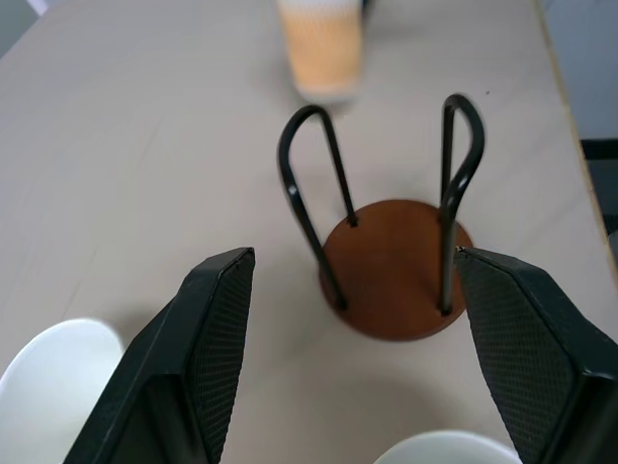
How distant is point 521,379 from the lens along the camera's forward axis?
0.236ft

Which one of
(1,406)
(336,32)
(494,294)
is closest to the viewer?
(494,294)

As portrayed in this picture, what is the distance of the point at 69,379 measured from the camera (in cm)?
21.3

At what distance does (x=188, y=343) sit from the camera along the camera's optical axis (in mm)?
63

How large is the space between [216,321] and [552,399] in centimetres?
5.8

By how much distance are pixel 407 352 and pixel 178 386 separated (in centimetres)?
20.3

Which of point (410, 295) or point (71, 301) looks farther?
point (71, 301)

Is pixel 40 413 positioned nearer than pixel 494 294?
No

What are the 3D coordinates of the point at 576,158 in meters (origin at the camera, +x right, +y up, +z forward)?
(0.191, 0.053, 0.281)

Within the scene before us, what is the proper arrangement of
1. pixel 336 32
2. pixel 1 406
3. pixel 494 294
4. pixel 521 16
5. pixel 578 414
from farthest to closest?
pixel 521 16, pixel 336 32, pixel 1 406, pixel 494 294, pixel 578 414

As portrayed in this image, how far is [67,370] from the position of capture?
0.700ft

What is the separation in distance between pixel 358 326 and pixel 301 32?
0.693 feet

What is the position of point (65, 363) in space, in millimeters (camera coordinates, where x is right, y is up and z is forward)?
(-131, -71, 213)

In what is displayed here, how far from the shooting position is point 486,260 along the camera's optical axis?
89 millimetres

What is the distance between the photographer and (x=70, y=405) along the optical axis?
0.212 metres

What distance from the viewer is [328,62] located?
30.4cm

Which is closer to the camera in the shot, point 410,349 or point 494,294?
point 494,294

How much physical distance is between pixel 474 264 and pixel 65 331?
21.4 centimetres

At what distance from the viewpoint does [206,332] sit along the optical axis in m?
0.067

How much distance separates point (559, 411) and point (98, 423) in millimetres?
70

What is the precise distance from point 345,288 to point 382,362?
5.3 cm

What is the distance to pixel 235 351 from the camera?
8.3cm

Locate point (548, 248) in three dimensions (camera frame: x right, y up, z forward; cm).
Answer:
(15.4, -1.0, 25.3)
